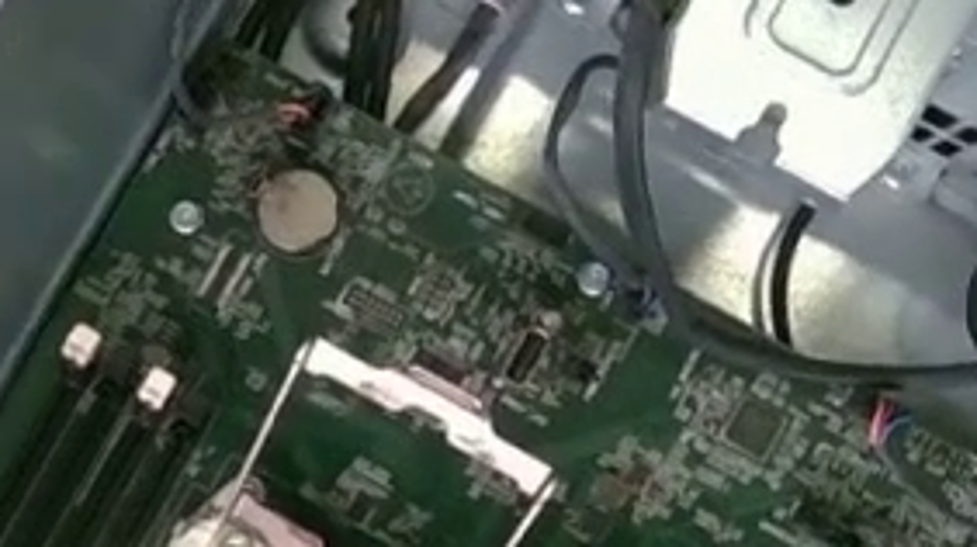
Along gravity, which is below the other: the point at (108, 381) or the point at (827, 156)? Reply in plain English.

The point at (108, 381) is lower.

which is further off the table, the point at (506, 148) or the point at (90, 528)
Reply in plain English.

It's the point at (90, 528).

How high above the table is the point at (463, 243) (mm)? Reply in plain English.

Its height is 17 mm.

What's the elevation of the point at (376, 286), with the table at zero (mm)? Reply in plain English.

Its height is 18 mm.

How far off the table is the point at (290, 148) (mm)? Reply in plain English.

It's 19 mm up.

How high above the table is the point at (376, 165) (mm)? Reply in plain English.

Its height is 18 mm.

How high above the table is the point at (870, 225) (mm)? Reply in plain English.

Its height is 0 mm.

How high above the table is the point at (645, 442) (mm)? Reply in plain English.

Its height is 15 mm.

